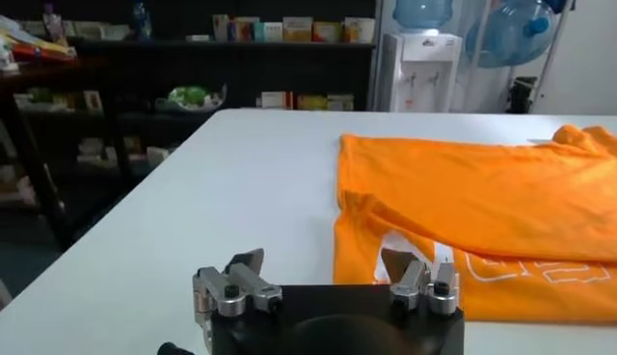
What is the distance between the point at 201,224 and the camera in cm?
31.0

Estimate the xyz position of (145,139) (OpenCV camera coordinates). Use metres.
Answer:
(-1.043, -0.275, 2.018)

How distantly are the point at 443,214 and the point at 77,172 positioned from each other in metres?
2.23

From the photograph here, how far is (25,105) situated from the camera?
1854 mm

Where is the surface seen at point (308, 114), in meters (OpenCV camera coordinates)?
(-0.001, -0.135, 0.630)

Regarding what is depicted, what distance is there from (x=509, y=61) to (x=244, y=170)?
1521 millimetres

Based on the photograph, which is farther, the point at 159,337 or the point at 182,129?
the point at 182,129

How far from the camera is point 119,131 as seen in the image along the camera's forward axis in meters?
1.63

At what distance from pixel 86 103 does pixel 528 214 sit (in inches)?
89.94

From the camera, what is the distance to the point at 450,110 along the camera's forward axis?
5.977 feet

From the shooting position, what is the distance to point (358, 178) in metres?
0.39

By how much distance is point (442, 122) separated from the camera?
0.58 m

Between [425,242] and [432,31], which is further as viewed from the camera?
[432,31]

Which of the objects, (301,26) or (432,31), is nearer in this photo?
(432,31)

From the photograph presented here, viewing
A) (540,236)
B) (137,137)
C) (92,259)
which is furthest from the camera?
(137,137)

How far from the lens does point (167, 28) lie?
5.747ft

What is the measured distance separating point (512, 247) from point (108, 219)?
1.256ft

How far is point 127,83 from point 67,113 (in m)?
0.36

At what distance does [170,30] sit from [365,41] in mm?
1085

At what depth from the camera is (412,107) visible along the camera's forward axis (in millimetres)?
1559

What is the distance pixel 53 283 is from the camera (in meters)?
0.24

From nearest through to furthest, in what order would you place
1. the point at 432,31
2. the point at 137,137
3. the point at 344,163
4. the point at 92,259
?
the point at 92,259
the point at 344,163
the point at 432,31
the point at 137,137

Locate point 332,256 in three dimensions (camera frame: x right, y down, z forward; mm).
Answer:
(20, 62, 271)
